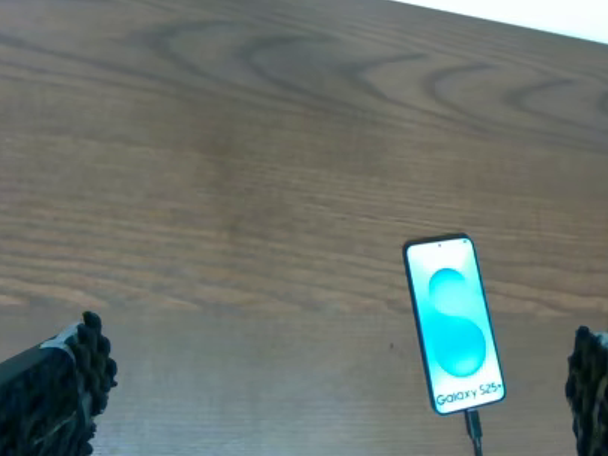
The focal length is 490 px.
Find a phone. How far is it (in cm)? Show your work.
Location: (447, 291)
Opposite edges: (437, 237), (470, 407)
Size in pixels = sqrt((470 - 437)**2 + (407 - 237)**2) = 173 px
Physical size ~ 16.0 cm
Depth = focal length * physical size / size in pixels = 490 * 16.0 / 173 = 45.3 cm
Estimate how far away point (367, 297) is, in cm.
45.6
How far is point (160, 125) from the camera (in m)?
0.45
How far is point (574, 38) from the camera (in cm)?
62.9
